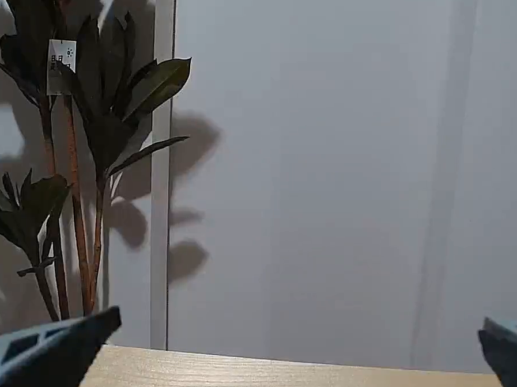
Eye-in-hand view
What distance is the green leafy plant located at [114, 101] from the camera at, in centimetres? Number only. 135.8
